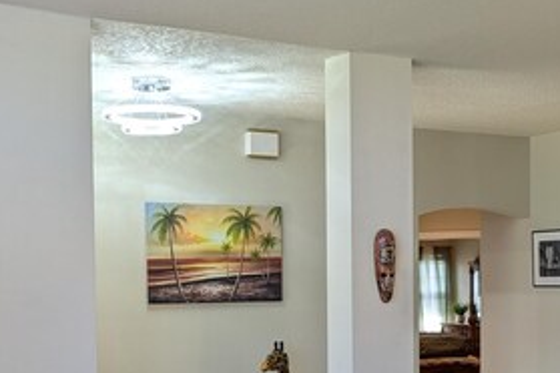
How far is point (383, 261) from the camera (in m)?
3.947
